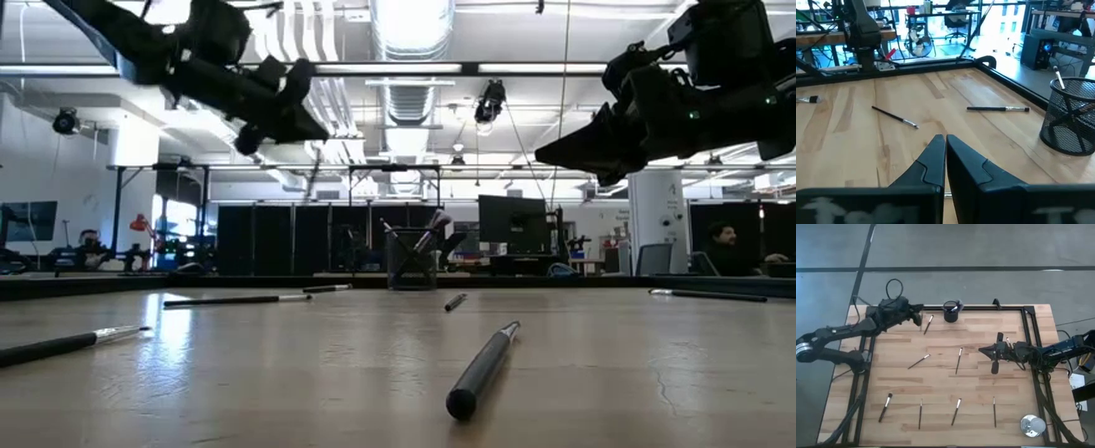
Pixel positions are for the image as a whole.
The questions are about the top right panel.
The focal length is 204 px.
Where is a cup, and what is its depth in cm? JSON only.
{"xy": [1075, 118], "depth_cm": 29.3}
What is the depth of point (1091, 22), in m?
2.731
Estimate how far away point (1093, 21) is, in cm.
270.5
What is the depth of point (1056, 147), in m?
0.322
